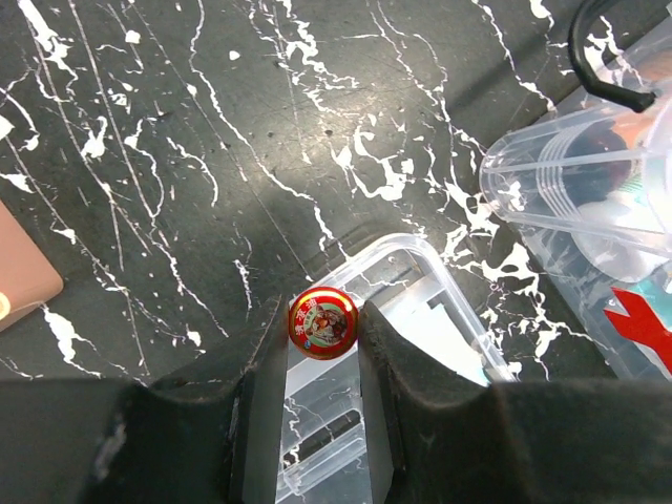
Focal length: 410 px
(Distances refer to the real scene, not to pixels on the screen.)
distance from pixel (543, 343) to pixel (609, 39) is roughly 170 mm
distance from pixel (655, 416) to pixel (81, 244) is roughly 235 mm
distance from pixel (146, 269) to pixel (550, 351) is roughly 233 mm
Between pixel (146, 269) and pixel (655, 416), the one lying at greater depth is pixel (146, 269).
The camera sees pixel (543, 343) at a depth of 240 mm.
